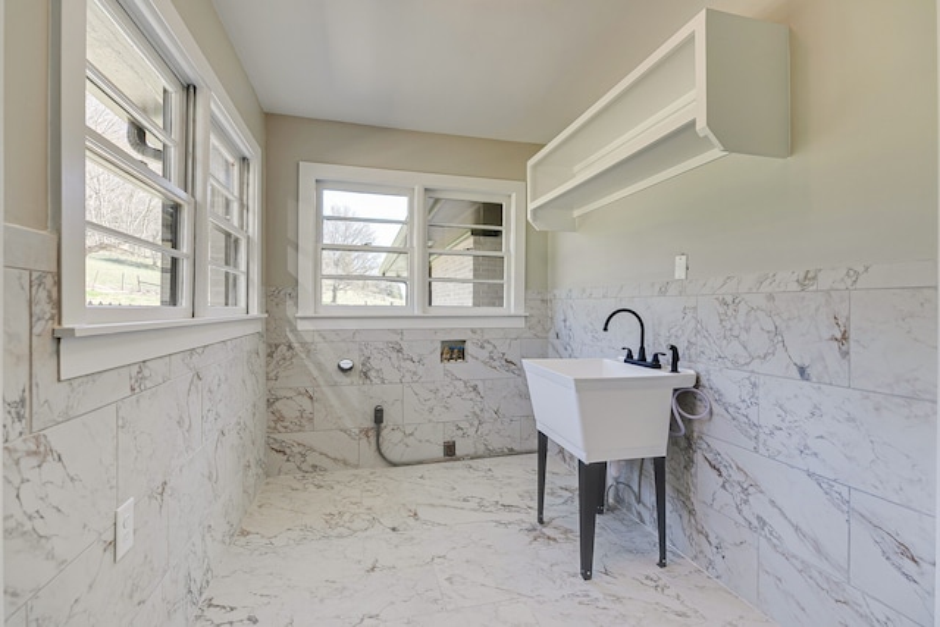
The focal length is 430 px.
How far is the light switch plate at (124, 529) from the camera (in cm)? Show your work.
Edge pixels: (133, 498), (115, 561)
Real span ≈ 17.2 cm
Apparent span = √((133 − 115)² + (561 − 498)²) = 66 px
Distance from the camera = focal length × real span ÷ apparent span = 430 × 17.2 ÷ 66 = 112.1 cm
